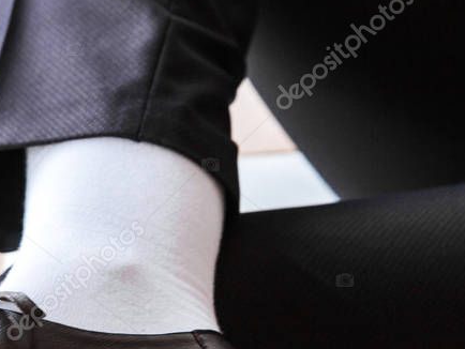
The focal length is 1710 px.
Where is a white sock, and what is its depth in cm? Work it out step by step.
Pixel: (119, 238)
Opposite edges: (27, 187), (211, 286)
Apparent size = √((211 − 27)² + (286 − 187)²) = 209 px
Real size ≈ 9.0 cm
Distance = focal length × real size ÷ apparent size = 1710 × 9.0 ÷ 209 = 73.6 cm
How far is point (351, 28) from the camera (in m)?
0.855
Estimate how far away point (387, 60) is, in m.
0.842
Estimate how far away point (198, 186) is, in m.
0.744
